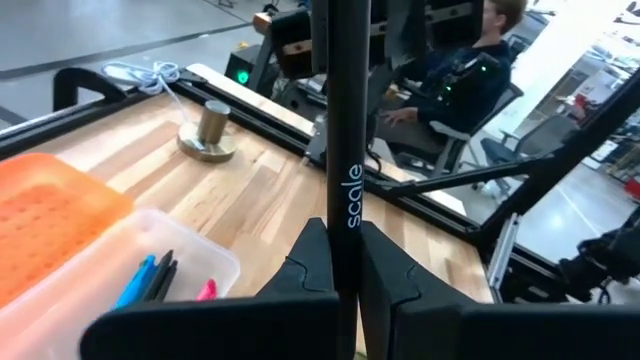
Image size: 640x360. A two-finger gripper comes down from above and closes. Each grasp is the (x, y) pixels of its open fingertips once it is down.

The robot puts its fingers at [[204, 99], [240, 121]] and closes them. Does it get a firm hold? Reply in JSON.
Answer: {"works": false, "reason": "misses"}

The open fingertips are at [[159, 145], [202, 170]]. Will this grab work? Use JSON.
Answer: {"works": false, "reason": "misses"}

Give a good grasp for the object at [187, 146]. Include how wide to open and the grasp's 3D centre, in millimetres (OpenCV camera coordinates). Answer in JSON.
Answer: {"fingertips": [[194, 116], [231, 128]], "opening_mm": 59, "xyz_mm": [-179, -99, 531]}

